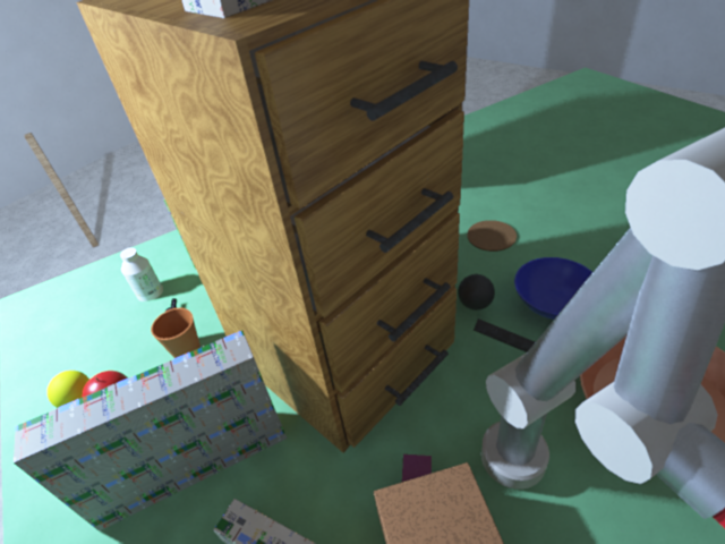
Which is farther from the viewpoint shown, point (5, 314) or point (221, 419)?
point (5, 314)

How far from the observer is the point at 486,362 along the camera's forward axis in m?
0.819

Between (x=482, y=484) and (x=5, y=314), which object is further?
(x=5, y=314)

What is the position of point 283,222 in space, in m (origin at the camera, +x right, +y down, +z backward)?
(-0.071, -0.044, -0.435)

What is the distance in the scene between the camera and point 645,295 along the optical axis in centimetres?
33.0

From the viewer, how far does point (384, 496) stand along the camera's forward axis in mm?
599

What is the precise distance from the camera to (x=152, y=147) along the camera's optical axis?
0.559m

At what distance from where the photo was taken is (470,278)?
87.8 centimetres

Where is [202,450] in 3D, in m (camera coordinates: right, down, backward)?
(-0.223, 0.249, -0.674)

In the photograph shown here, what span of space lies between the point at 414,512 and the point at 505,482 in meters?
0.151

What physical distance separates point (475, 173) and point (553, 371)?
0.849 m

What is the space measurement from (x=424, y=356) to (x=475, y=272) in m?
0.279

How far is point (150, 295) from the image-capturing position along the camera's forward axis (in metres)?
1.006

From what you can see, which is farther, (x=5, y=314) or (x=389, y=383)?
(x=5, y=314)

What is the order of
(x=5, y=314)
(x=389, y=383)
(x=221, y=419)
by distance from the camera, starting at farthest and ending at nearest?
(x=5, y=314)
(x=389, y=383)
(x=221, y=419)

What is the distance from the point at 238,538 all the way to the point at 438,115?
0.569 m

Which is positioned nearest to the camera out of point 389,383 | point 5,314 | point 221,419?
point 221,419

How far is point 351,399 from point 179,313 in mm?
410

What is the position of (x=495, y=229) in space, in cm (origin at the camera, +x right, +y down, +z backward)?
(29.2, -9.3, -106.6)

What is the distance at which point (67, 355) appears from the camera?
0.925 meters

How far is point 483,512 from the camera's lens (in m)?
0.574

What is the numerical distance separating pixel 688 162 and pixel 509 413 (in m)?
0.375

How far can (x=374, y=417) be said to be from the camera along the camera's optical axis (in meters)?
0.727
